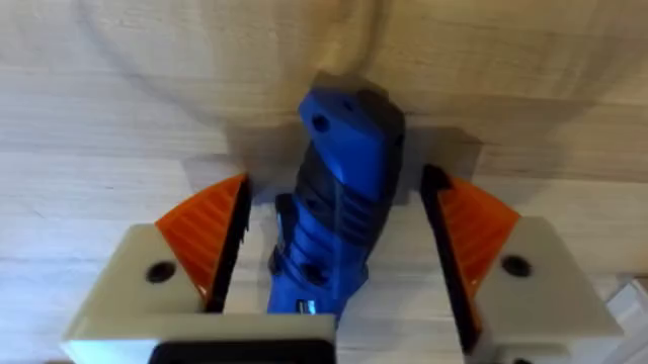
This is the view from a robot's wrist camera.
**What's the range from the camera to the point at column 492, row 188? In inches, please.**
Around 8.7 in.

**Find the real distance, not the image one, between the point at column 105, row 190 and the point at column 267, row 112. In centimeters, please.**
Just about 10.8 cm.

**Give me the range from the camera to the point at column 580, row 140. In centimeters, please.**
Around 20.3 cm.

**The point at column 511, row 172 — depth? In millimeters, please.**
I'd estimate 214 mm.

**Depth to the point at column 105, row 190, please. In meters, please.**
About 0.212 m from the camera.

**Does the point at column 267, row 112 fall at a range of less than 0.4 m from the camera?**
Yes.

